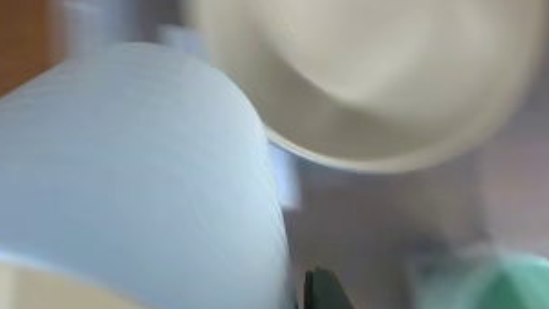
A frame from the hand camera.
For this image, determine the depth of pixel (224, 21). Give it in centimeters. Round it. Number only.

37

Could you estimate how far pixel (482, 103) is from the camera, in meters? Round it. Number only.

0.34

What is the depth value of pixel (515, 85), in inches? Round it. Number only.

13

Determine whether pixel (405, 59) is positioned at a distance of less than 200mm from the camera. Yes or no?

no

